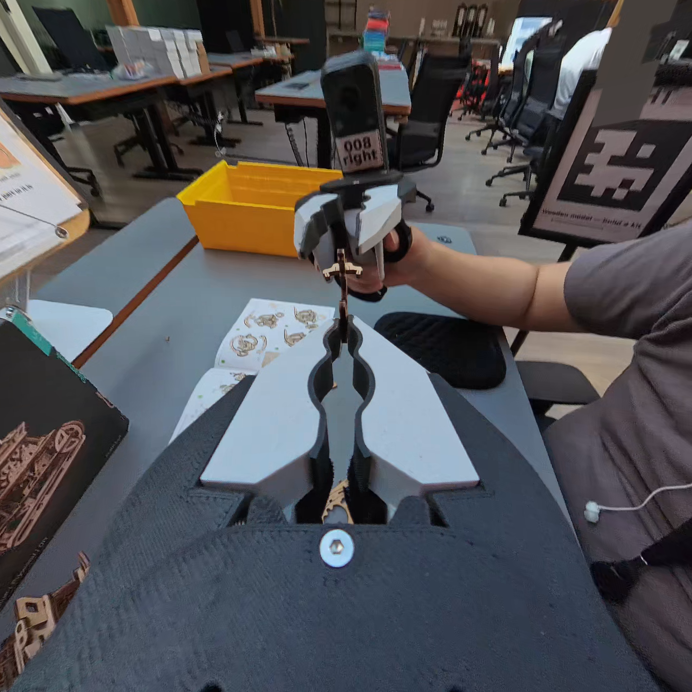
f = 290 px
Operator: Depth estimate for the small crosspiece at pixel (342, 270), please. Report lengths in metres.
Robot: roughly 0.144 meters
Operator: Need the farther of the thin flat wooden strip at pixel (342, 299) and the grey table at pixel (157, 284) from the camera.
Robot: the grey table
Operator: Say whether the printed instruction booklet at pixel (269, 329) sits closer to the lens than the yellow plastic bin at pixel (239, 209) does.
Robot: yes
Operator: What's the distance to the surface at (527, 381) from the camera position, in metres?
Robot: roughly 0.550 meters
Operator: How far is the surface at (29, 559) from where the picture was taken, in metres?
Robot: roughly 0.235 meters
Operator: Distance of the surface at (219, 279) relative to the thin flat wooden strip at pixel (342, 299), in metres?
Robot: roughly 0.439 meters
